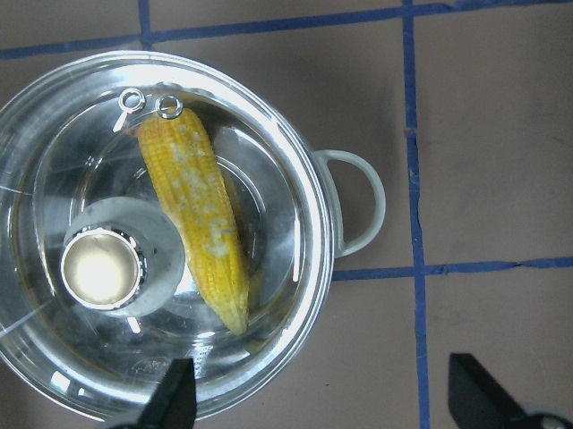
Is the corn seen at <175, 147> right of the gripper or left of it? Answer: left
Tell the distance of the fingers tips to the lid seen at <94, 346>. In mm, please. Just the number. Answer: 221
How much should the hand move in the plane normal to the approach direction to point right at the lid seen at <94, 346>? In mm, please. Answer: 158 left, 54 down
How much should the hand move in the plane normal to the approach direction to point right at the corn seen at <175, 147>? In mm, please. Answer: 95 left, 94 up
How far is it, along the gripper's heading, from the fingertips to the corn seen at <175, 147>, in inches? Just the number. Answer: 6.0
